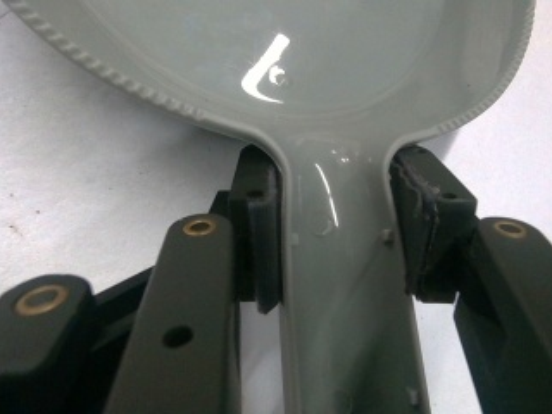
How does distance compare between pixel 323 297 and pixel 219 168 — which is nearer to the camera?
pixel 323 297

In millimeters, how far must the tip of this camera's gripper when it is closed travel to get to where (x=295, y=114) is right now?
27

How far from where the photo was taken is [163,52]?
4.30 inches

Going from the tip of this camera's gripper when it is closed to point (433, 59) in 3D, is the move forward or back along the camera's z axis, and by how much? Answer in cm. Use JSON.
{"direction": "forward", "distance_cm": 2.5}

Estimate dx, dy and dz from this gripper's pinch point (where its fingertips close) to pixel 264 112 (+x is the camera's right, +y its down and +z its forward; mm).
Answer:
(-17, -24, 6)

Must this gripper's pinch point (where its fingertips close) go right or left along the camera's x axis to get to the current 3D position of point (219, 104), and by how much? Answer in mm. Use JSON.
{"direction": "left", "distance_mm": 30}

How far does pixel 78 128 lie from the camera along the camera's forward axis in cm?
11.0

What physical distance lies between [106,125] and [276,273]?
68mm

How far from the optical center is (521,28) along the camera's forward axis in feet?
0.409

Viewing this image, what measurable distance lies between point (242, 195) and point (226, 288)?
0.93 inches

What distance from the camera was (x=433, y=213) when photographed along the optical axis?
75mm

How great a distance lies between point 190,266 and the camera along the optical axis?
0.067 meters

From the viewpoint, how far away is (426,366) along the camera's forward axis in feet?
0.402

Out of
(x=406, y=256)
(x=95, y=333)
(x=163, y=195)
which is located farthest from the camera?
(x=163, y=195)

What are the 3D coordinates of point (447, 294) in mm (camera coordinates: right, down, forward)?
(40, 20, 83)

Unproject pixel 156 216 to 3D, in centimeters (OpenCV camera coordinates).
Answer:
(-3.4, 0.3, 11.0)

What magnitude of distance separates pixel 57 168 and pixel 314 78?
0.262ft

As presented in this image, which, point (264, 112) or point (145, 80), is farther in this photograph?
point (264, 112)

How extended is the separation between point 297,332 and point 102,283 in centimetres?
5.5

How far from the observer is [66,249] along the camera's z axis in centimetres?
10.3

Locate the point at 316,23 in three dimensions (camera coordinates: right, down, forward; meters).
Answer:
(0.014, -0.063, 0.128)

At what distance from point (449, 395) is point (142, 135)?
130 millimetres

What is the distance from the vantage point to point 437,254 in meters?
0.079

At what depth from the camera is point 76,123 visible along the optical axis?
0.110 meters

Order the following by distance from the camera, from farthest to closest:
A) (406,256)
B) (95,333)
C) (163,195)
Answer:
1. (163,195)
2. (406,256)
3. (95,333)

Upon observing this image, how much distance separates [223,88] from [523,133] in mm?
129

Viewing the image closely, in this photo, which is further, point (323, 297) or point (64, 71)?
point (64, 71)
